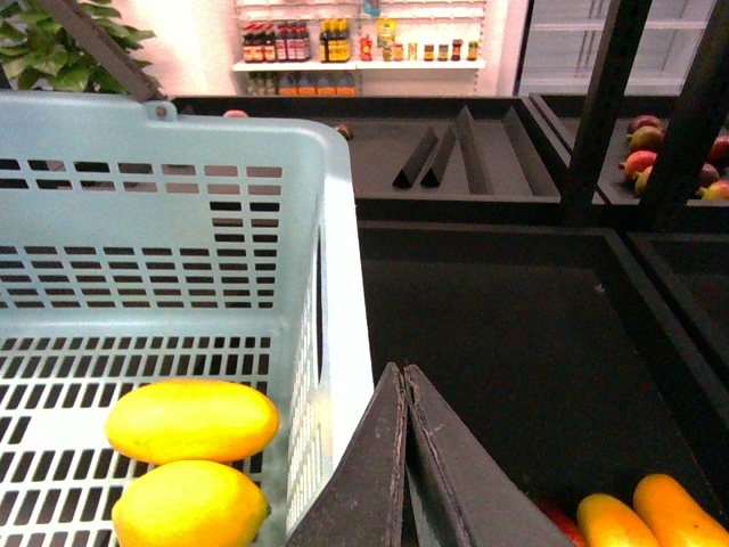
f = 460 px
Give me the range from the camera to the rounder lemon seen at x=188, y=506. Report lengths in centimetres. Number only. 26.3
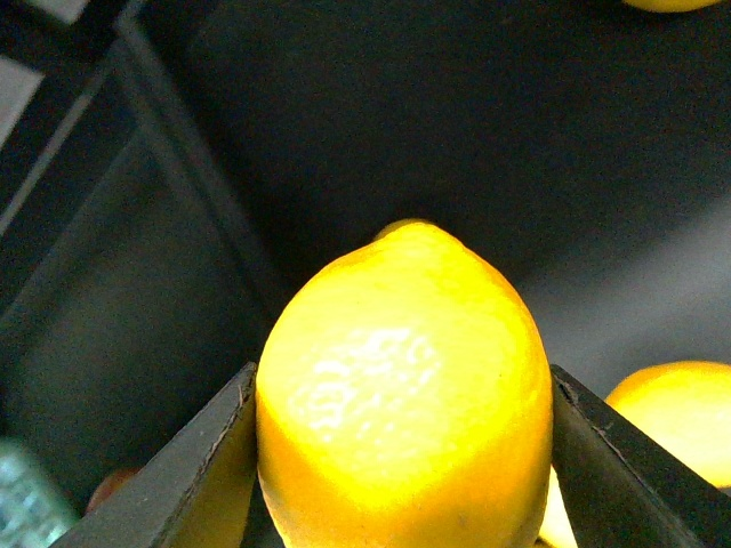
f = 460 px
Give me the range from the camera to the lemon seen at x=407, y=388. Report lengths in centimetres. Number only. 7.6
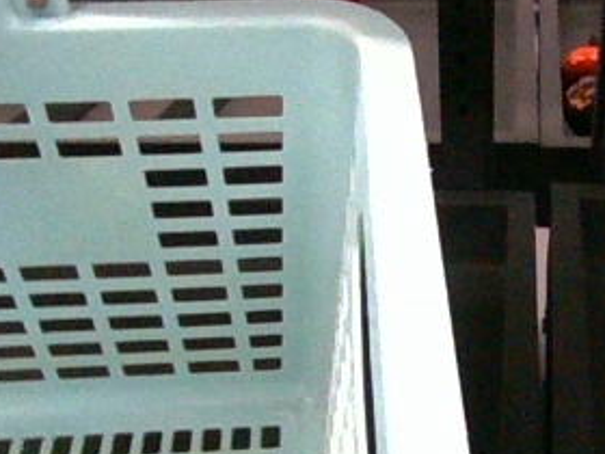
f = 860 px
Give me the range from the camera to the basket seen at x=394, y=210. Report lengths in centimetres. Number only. 23.4
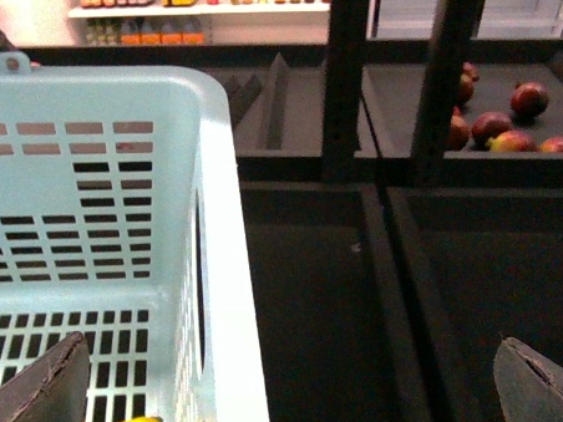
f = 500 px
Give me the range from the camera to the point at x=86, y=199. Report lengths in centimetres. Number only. 34.0
